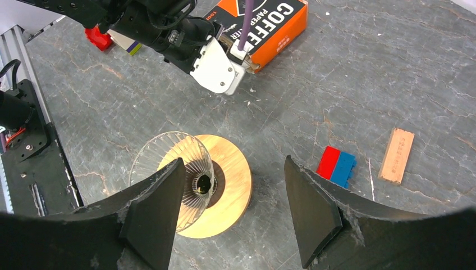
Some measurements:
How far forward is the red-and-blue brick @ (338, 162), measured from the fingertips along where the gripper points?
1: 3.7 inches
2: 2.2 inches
1

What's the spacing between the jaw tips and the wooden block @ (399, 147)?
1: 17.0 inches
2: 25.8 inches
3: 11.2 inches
3

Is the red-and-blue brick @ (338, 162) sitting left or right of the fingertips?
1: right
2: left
1

